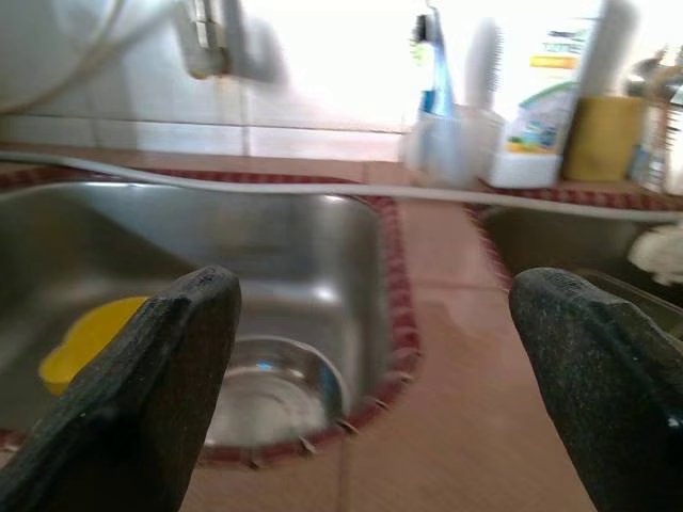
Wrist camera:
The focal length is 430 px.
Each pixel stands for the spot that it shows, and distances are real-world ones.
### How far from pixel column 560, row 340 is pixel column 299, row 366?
Measured in 3D, the distance from pixel column 299, row 366 to pixel column 560, row 340 is 361 mm.

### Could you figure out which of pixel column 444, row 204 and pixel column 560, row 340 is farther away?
Between pixel column 444, row 204 and pixel column 560, row 340, the object deeper in the scene is pixel column 444, row 204.

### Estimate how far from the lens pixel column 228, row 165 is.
In camera coordinates, pixel column 228, row 165 has a depth of 487 mm.

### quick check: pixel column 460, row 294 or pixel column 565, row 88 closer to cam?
Between pixel column 565, row 88 and pixel column 460, row 294, the nearer to the camera turns out to be pixel column 460, row 294.

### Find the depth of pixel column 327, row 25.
The depth of pixel column 327, row 25 is 456 mm.

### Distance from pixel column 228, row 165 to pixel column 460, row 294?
Going straight from pixel column 460, row 294 to pixel column 228, row 165 covers 315 mm.

